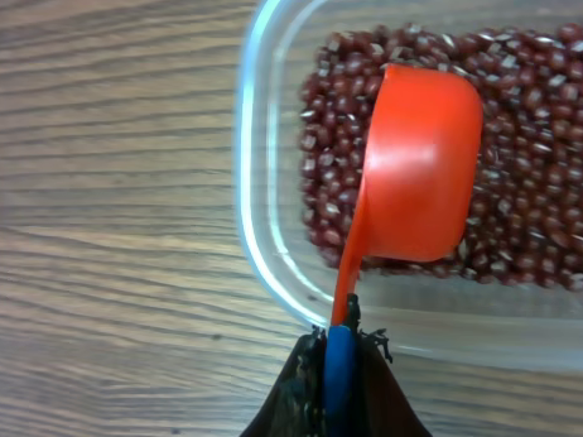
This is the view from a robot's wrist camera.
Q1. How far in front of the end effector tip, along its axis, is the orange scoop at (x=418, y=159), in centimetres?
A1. 2.8 centimetres

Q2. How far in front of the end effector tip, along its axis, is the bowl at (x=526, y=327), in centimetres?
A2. 6.7 centimetres

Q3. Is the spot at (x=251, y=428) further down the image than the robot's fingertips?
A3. yes

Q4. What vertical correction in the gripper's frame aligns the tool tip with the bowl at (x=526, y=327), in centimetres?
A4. down by 4.9 centimetres

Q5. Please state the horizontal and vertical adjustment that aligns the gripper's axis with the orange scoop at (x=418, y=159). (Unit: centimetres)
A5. right by 1.8 centimetres, up by 3.9 centimetres

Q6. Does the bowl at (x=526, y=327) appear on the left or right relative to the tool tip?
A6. right

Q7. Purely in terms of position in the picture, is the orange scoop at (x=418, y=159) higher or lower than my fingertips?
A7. higher

